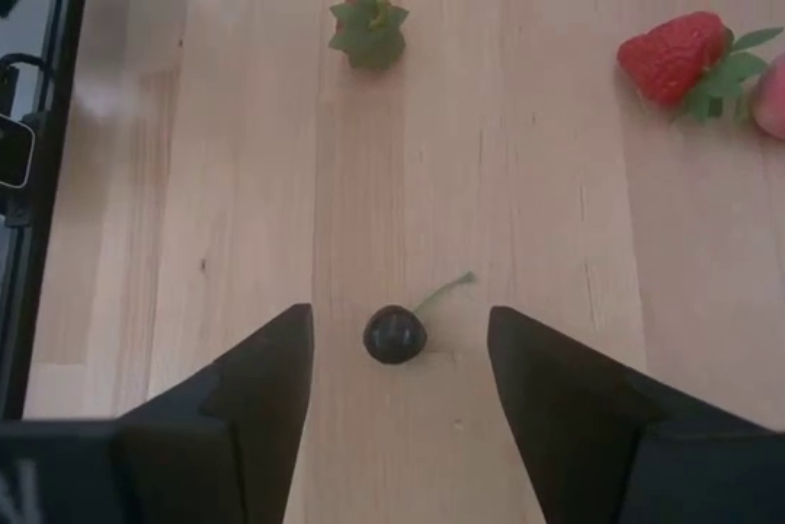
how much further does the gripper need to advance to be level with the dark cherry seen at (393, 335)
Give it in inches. That'd be 3 in.
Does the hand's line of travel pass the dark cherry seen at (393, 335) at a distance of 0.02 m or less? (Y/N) N
